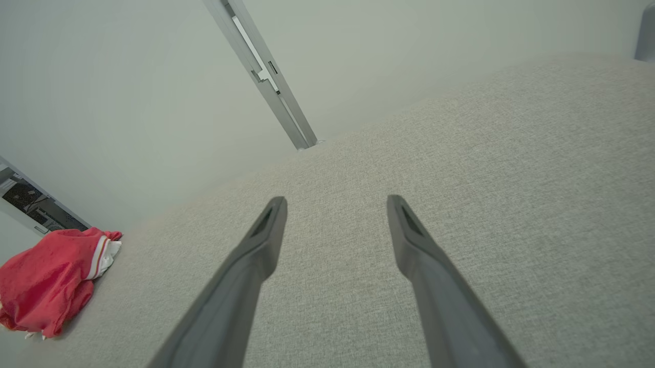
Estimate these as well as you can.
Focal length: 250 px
the point at (341, 93) distance to camera: 715 mm
distance from camera to the red garment seen at (46, 281): 376 mm
the point at (583, 77) z distance from camera: 287 mm
deeper object, the point at (323, 320) vs the point at (200, 160): The point at (200, 160)
depth at the point at (453, 299): 64 mm
